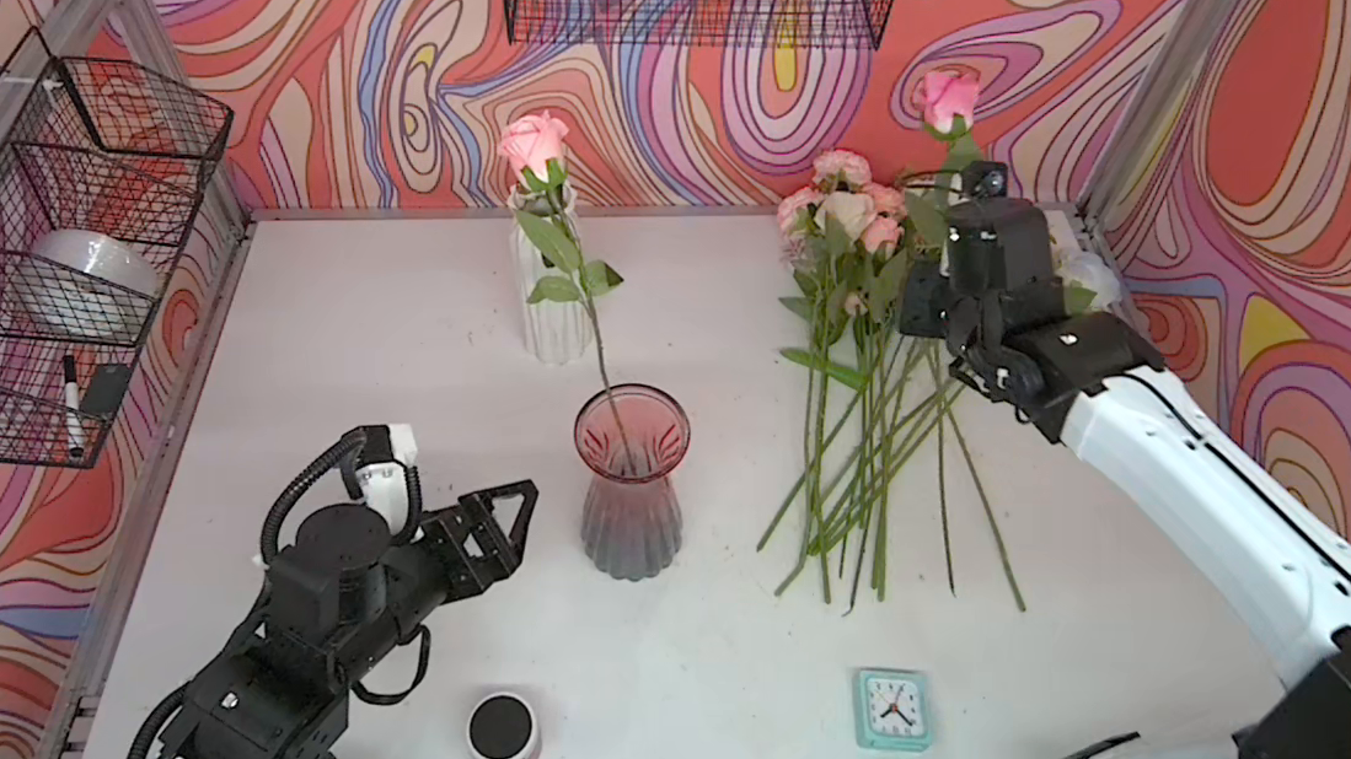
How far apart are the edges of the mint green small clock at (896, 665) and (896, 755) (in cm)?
7.5
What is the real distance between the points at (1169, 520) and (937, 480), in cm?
32.4
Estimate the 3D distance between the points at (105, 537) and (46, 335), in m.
0.307
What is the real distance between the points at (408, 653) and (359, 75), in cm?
73.8
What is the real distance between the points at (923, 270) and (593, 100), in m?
0.553
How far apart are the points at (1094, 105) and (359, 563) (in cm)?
107.8
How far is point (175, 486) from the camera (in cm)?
96.5
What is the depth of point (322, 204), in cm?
127.0
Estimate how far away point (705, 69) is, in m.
1.126
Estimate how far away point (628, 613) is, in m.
0.886
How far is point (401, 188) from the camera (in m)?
1.250
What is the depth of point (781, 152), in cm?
122.0
